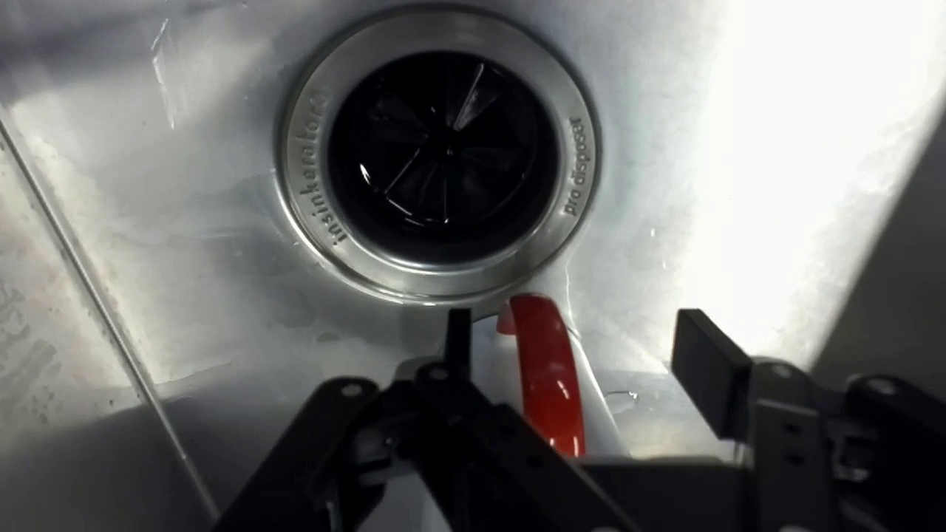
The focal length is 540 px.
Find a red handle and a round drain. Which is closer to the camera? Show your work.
Red handle: pixel (530, 318), depth ≈ 17.0 cm
Round drain: pixel (438, 152), depth ≈ 21.9 cm
Compare the depths: 17.0 < 21.9
Closer to the camera: red handle
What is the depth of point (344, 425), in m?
0.103
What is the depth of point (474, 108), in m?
0.203
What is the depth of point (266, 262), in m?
0.218
